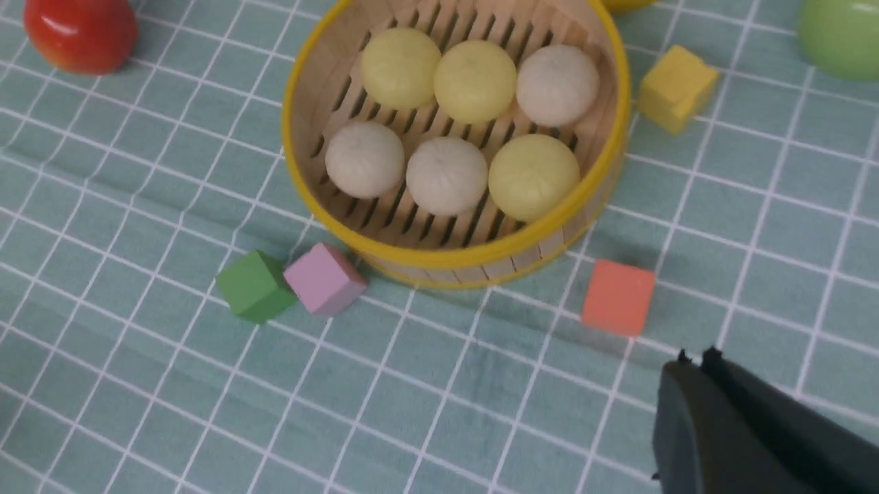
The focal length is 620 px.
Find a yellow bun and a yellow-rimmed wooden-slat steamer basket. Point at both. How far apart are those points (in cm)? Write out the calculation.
Yellow bun: pixel (401, 53), depth ≈ 40.4 cm
Yellow-rimmed wooden-slat steamer basket: pixel (474, 249), depth ≈ 35.0 cm
Gap in the image plane ≈ 13.5 cm
Depth gap = 40.4 − 35.0 = 5.4 cm
Straight-line distance = √(gap in the image plane² + depth gap²) = √(13.5² + 5.4²) = 14.5 cm
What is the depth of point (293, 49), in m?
0.50
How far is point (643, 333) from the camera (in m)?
0.38
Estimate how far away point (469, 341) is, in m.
0.40
